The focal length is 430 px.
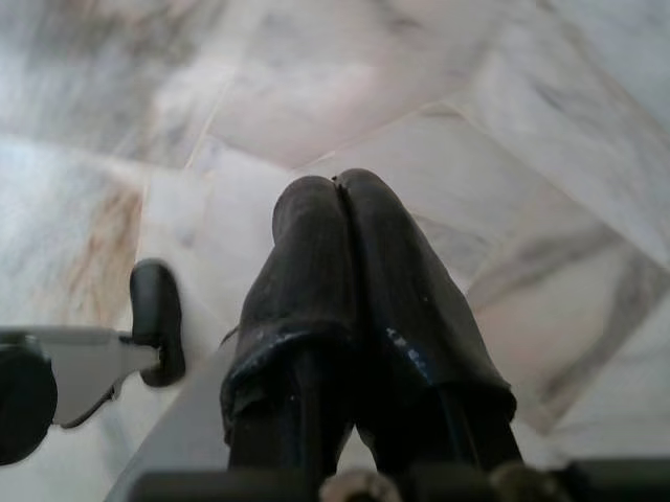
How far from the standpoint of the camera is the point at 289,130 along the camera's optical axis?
622 mm

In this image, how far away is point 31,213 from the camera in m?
0.642

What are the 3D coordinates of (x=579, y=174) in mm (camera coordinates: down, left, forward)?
(-108, -370, 626)

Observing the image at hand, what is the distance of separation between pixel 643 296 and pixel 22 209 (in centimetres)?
94.4

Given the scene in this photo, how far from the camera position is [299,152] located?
62.3 cm

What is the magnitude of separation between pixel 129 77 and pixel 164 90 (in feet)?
0.183

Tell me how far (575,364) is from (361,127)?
1.598 ft

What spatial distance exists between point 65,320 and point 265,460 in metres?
0.709

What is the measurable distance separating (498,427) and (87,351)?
0.429m

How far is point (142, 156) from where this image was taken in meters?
0.628

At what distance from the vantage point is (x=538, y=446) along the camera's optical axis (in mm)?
666

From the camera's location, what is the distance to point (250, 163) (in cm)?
62.5

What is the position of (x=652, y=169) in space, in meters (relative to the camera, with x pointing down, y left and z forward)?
(-0.114, -0.478, 0.623)

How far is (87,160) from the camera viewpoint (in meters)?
0.632

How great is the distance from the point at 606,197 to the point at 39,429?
2.413 ft

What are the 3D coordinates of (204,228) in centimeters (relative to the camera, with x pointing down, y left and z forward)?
(-2.7, 18.6, 63.2)

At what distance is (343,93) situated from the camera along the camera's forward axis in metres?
0.619

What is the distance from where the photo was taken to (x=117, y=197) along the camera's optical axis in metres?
0.633
